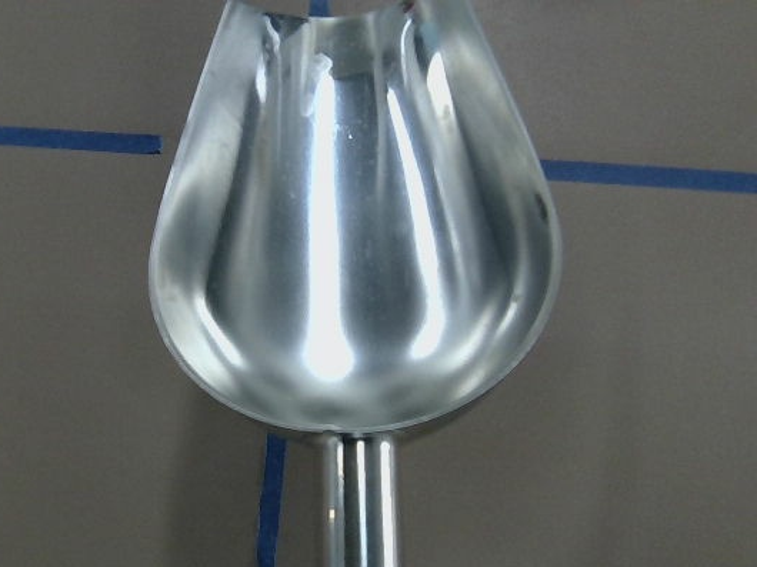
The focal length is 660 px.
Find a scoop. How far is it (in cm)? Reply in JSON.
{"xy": [354, 250], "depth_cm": 19.5}
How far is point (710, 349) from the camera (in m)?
0.304
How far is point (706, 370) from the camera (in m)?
0.303
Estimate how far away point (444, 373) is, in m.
0.177
